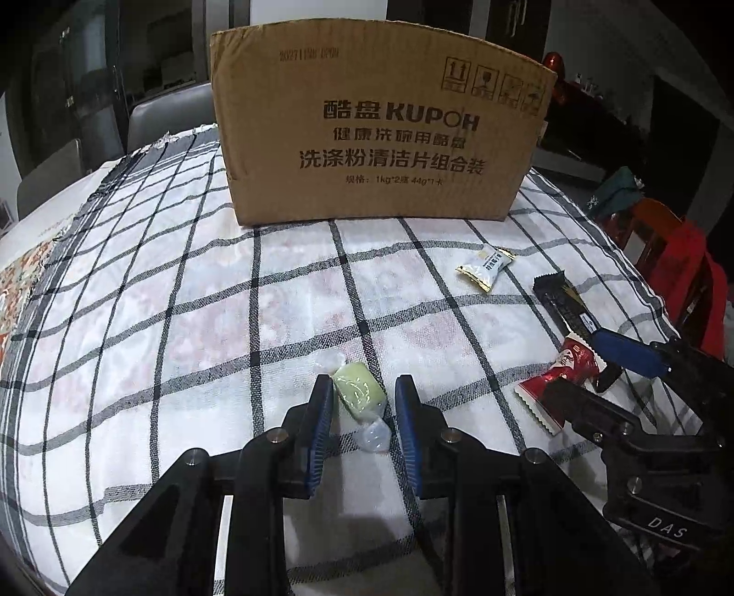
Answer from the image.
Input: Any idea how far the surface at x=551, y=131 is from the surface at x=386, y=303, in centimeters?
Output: ~292.2 cm
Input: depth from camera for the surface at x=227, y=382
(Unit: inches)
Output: ~4.9 in
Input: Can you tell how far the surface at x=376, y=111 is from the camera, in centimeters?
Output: ~13.8 cm
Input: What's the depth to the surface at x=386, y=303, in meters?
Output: ~0.161 m
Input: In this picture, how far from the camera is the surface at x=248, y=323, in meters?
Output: ~0.147 m
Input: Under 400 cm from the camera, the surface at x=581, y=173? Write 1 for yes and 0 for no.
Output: 1
